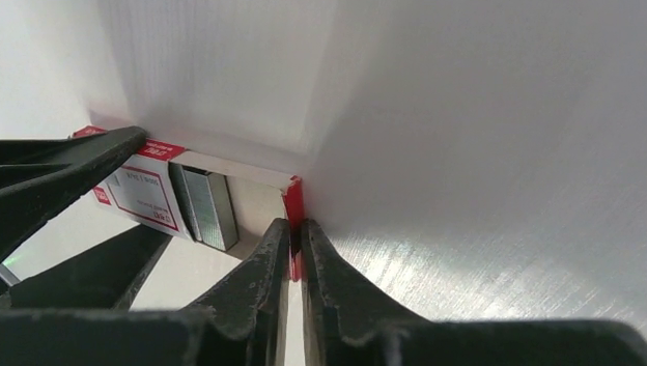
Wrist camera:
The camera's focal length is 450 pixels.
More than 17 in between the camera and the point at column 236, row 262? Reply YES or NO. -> NO
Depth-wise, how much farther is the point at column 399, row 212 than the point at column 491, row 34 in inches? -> 1.4
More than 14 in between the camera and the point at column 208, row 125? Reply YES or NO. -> NO
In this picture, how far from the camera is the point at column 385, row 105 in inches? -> 4.4
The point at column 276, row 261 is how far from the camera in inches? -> 4.1
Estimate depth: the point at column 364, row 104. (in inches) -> 4.5
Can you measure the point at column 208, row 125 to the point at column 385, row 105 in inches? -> 2.7
